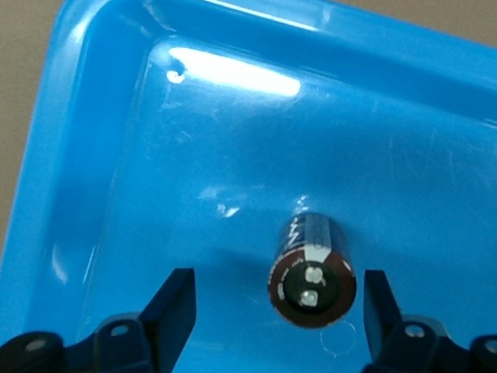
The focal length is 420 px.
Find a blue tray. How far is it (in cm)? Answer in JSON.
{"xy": [215, 102], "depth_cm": 17.8}
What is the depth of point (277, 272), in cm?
14.4
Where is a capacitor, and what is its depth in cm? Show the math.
Location: (312, 282)
Edge pixels: (276, 259), (356, 284)
Size in the image = √((356 - 276)² + (284 - 259)²) = 84 px
True size ≈ 2.9 cm
Depth = focal length × true size / size in the image = 420 × 2.9 / 84 = 14.5 cm
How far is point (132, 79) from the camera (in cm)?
17.3
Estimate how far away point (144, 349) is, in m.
0.103
